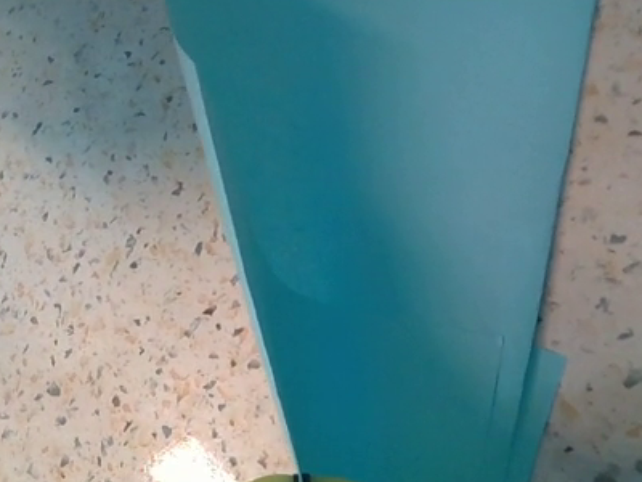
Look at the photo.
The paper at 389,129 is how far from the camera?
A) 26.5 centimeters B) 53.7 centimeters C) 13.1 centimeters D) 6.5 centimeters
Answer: C
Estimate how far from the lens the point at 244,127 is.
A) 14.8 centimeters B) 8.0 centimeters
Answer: A
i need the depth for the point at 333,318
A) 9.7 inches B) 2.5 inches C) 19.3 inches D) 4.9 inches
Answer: D
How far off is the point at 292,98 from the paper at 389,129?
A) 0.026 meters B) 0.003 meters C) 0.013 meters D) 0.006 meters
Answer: A
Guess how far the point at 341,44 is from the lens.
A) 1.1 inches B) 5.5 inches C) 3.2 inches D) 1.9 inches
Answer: B
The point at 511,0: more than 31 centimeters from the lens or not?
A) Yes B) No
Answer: B
